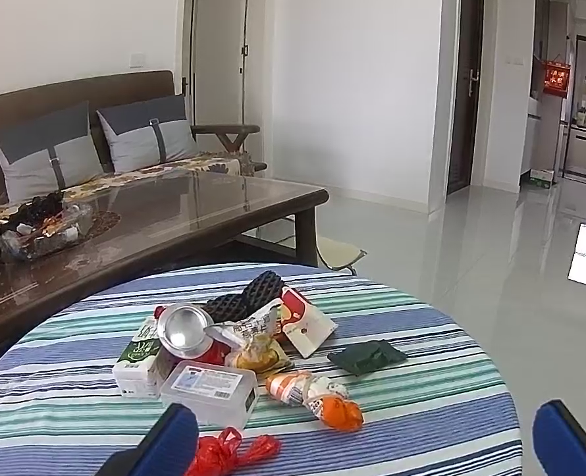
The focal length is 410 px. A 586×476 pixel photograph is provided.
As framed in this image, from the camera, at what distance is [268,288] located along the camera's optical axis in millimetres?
451

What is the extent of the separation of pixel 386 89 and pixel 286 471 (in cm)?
269.2

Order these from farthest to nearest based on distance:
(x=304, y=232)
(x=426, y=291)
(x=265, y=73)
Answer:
(x=265, y=73) > (x=426, y=291) > (x=304, y=232)

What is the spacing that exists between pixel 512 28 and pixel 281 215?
3.403 meters

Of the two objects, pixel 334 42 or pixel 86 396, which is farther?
pixel 334 42

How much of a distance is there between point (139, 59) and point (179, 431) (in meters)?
2.699

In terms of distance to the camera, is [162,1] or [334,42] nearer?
[162,1]

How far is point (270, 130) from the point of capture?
3304 millimetres

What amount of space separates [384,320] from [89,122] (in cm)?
212.9

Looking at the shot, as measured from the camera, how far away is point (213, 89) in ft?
11.356

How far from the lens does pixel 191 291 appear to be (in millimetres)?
634

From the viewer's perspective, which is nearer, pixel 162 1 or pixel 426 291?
pixel 426 291

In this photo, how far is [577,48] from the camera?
12.902 feet

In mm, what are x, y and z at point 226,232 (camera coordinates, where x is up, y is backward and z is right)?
(13, -865, -143)

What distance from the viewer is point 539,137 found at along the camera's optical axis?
3.852 metres

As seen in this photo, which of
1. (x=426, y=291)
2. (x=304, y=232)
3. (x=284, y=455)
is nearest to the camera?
(x=284, y=455)

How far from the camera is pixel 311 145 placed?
3.091m

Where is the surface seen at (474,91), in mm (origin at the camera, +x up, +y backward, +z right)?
(1404, -3307, 1590)

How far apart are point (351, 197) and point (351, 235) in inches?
32.20

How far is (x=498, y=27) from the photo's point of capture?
10.011 feet

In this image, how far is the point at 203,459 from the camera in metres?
0.256

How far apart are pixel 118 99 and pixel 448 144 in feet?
7.210

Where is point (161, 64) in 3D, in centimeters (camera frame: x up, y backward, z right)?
(116.2, -244.0, -90.3)
